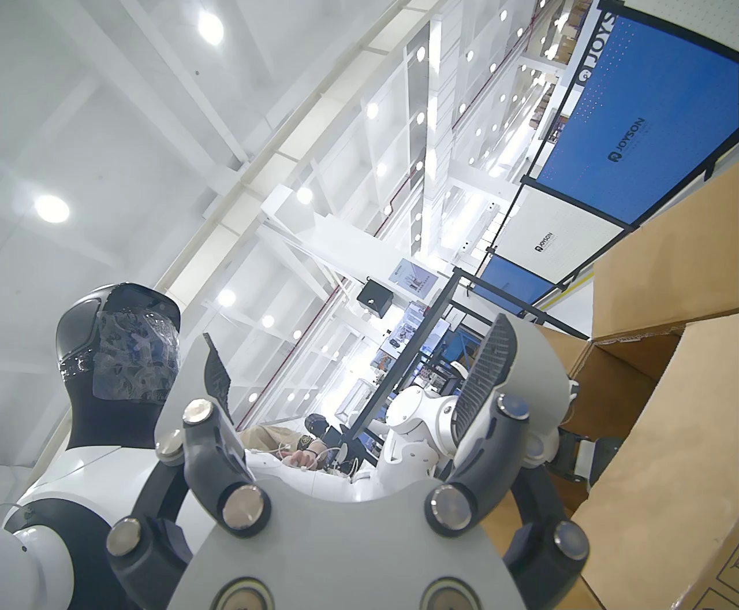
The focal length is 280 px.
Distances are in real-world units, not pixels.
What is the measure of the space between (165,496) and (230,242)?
4.29 metres

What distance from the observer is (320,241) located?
15.706ft

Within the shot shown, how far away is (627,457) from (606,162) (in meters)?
2.83

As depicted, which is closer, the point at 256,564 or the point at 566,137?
the point at 256,564

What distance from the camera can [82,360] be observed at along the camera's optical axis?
1.294 ft

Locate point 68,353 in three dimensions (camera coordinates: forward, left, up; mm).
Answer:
(396, 443, -71)

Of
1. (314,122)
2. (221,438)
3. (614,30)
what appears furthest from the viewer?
(314,122)

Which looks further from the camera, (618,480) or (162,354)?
(162,354)

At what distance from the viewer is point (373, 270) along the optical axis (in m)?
4.53

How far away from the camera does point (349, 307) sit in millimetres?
6309

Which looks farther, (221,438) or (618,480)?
(618,480)

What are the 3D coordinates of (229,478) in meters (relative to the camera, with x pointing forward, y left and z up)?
(0.066, 0.032, -0.041)

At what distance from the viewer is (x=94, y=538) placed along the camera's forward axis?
0.837ft

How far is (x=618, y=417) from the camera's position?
0.37 metres

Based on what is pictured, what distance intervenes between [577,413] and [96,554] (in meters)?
0.60

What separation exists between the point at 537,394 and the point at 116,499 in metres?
0.43

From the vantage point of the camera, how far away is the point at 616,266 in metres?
0.34

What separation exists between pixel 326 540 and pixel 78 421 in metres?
0.54

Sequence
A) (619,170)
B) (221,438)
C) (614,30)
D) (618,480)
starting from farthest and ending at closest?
(619,170)
(614,30)
(618,480)
(221,438)

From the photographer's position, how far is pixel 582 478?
259 millimetres

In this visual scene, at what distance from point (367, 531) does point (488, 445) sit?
3.4cm

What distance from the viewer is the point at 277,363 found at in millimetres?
5955

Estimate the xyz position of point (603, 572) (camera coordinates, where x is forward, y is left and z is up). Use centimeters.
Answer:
(16.4, -15.8, -17.3)
